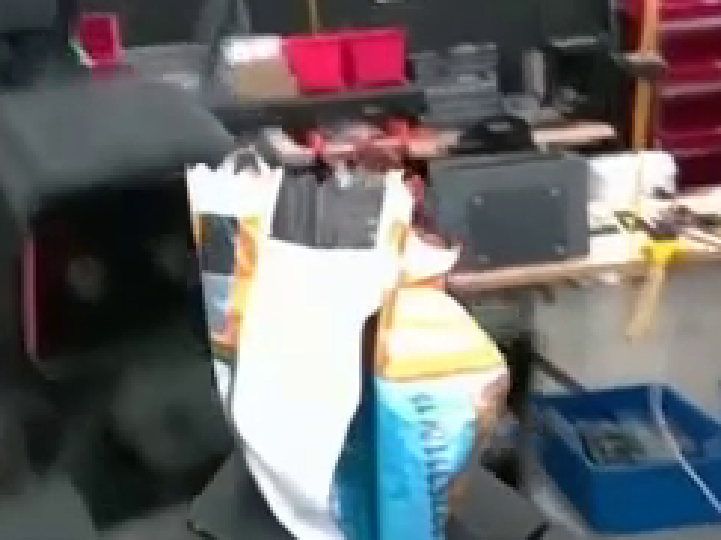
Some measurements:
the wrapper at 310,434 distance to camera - 3.1 in
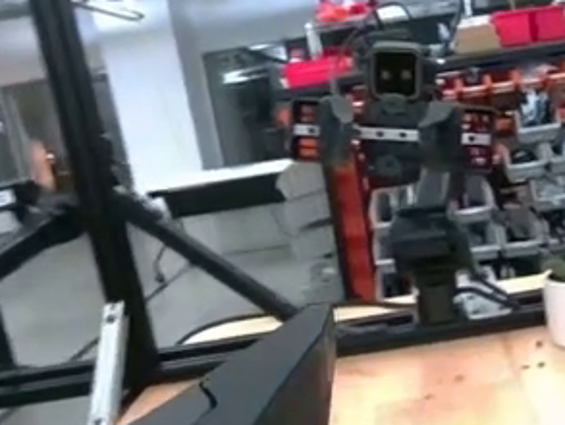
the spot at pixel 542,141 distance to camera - 83.3 in
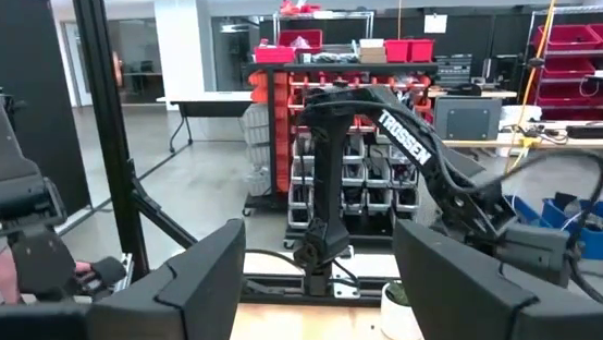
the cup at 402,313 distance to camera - 23.0 in
